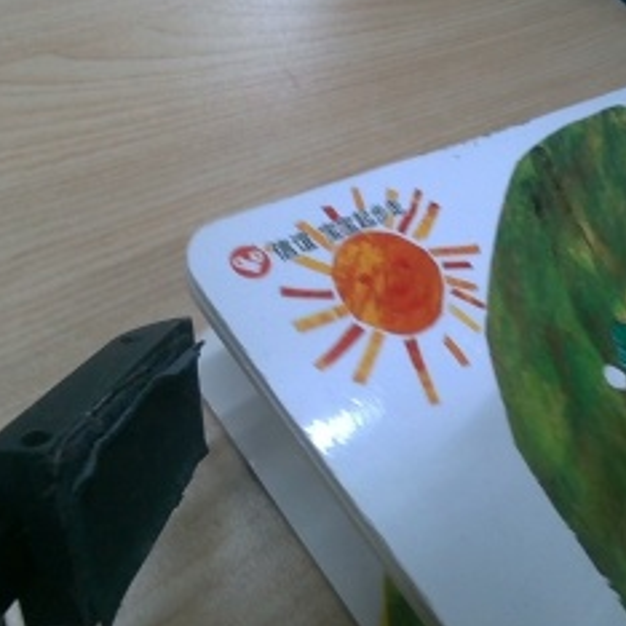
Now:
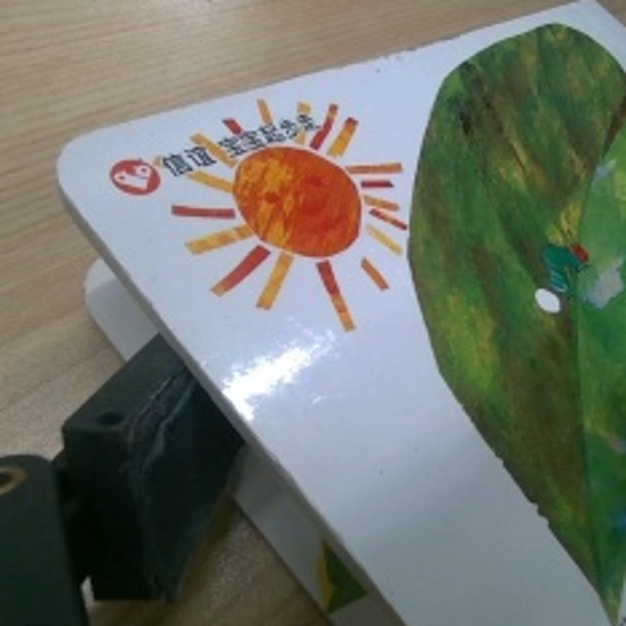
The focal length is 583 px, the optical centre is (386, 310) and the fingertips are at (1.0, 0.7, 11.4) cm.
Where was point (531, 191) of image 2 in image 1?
[598, 270]
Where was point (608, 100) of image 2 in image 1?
out of view
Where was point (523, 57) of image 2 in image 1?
[589, 139]
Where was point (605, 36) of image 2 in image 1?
out of view
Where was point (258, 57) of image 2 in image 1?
[338, 139]
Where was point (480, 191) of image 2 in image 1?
[551, 270]
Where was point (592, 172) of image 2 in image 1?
out of view
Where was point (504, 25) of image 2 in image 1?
[571, 109]
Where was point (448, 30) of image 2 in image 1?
[516, 113]
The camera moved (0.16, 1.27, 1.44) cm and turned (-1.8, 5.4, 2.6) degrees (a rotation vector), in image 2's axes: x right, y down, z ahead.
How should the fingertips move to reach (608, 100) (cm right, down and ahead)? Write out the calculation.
Same point in image 1: out of view, so can't triangulate
Depth ≈ 15.6 cm
Right of the camera = (x - centre x) * depth / focal length = (608 - 386) * 15.6 / 583 = 5.9 cm
Down from the camera = (y - centre y) * depth / focal length = (100 - 310) * 15.6 / 583 = -5.6 cm
From the fingertips = (right, down, depth) - fingertips = (5.9, -5.6, 15.6) - (1.0, 0.7, 11.4) = (4.9, -6.3, 4.2) cm
Between the fingers? no
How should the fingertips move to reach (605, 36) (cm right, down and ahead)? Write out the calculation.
Same point in image 1: out of view, so can't triangulate
Depth ≈ 17.5 cm
Right of the camera = (x - centre x) * depth / focal length = (605 - 386) * 17.5 / 583 = 6.6 cm
Down from the camera = (y - centre y) * depth / focal length = (36 - 310) * 17.5 / 583 = -8.2 cm
From the fingertips = (right, down, depth) - fingertips = (6.6, -8.2, 17.5) - (1.0, 0.7, 11.4) = (5.6, -8.9, 6.1) cm
Between the fingers? no
